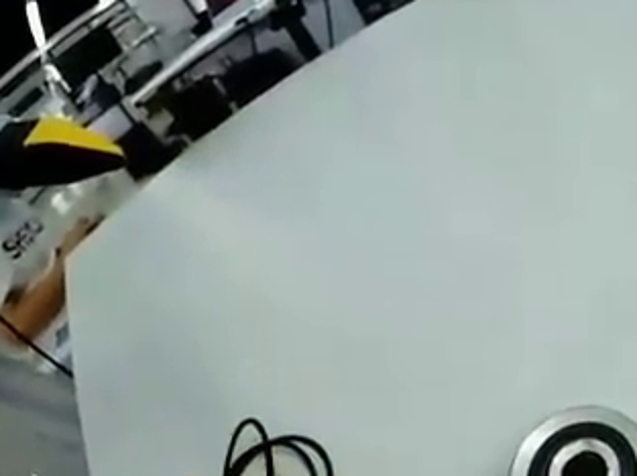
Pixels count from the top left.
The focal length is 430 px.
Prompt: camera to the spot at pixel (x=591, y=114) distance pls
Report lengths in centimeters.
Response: Depth: 22.0cm.

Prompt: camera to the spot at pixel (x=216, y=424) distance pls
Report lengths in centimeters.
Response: Depth: 17.5cm.

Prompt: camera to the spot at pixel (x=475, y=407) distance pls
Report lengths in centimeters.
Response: Depth: 13.2cm.

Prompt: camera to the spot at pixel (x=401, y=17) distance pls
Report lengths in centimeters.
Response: Depth: 59.7cm.

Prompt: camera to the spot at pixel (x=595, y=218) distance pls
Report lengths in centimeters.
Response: Depth: 16.6cm.

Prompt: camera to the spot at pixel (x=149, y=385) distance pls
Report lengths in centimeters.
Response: Depth: 21.4cm.

